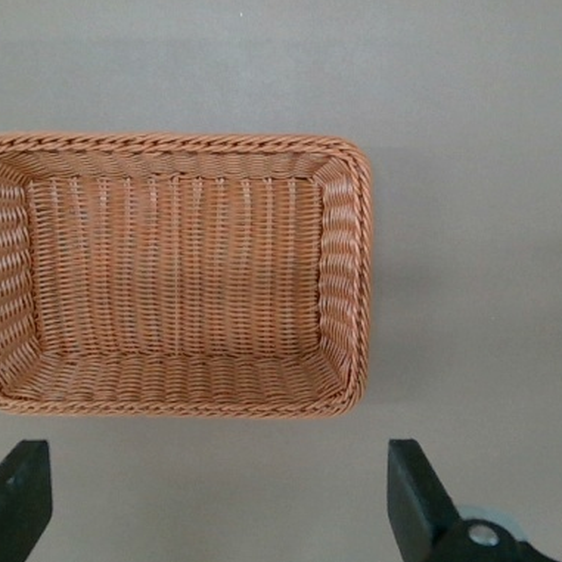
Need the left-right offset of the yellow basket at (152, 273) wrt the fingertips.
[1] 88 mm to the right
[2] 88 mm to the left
2
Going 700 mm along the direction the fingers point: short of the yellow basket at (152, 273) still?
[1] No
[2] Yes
1
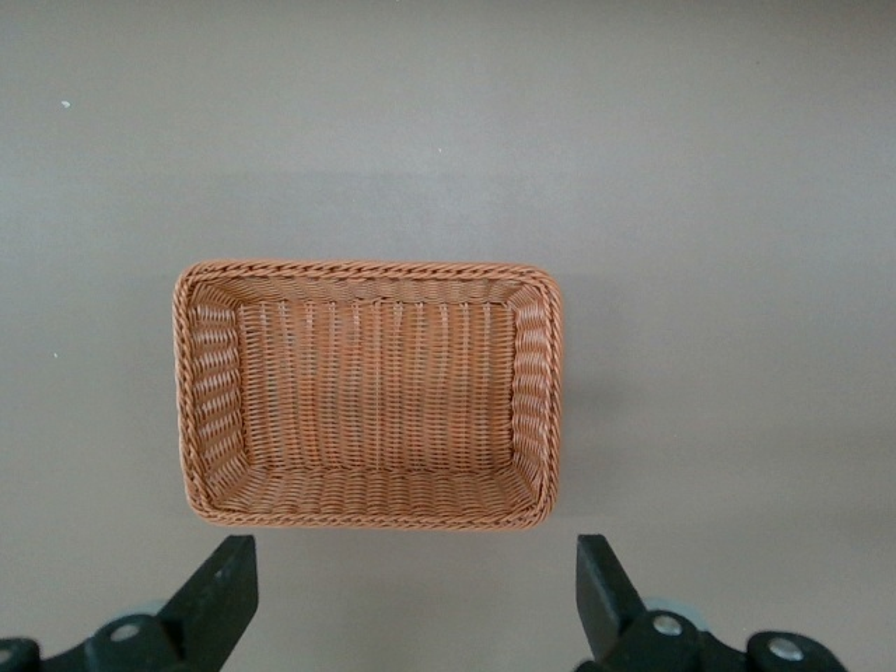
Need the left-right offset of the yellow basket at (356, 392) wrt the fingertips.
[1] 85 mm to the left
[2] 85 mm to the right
1
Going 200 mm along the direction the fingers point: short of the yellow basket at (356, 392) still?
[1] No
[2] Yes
2
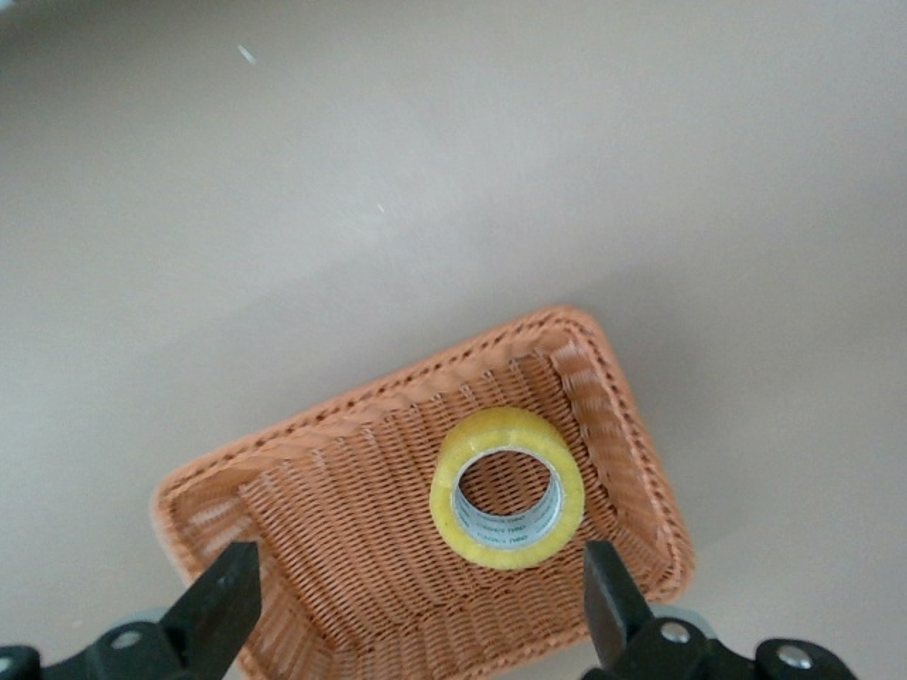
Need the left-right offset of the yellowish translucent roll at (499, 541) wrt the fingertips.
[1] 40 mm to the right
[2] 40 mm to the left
1
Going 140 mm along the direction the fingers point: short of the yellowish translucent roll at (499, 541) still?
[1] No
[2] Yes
2
